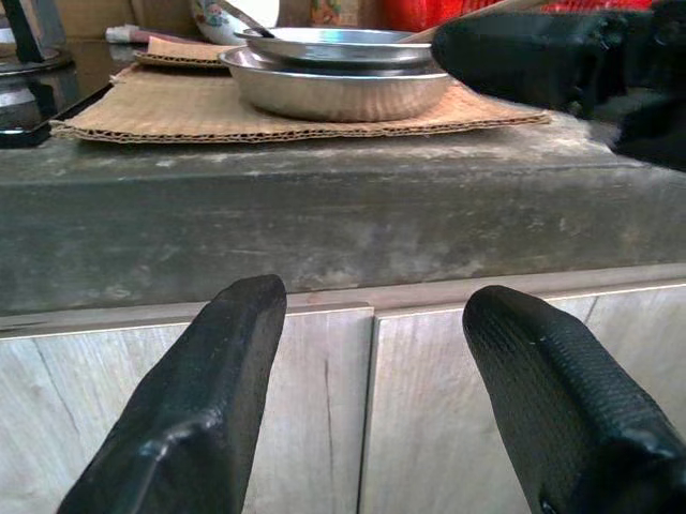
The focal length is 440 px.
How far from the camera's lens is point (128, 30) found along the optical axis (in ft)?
1.85

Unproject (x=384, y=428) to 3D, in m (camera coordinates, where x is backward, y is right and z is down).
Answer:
(-0.336, 0.029, 0.131)

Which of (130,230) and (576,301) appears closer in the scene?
(130,230)

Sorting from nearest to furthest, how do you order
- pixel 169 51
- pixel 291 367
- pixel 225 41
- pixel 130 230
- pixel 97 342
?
pixel 130 230, pixel 97 342, pixel 291 367, pixel 169 51, pixel 225 41

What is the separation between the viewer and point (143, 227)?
220 mm

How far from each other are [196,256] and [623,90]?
20.2 centimetres

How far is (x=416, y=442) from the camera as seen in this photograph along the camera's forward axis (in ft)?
1.16

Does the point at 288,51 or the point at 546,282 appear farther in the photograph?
the point at 546,282

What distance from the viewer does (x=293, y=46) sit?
0.804ft

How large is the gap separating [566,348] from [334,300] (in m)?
0.20

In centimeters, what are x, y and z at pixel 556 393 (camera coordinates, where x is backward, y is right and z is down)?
(-6.5, 3.1, 2.0)

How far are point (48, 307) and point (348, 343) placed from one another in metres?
0.17

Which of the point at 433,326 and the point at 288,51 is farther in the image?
the point at 433,326

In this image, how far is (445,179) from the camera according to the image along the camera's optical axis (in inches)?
9.11

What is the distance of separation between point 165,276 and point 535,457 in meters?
0.21

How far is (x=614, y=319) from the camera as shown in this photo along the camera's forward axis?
311 mm

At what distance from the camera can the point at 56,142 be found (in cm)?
23.4

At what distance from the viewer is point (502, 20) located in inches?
6.24

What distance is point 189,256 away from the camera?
0.765 ft

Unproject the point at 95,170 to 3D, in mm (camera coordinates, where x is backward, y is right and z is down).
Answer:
(-211, -120, -42)

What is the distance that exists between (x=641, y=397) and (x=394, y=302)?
0.21 meters

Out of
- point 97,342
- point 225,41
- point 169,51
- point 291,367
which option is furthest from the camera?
point 225,41

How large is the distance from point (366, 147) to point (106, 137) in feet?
0.43
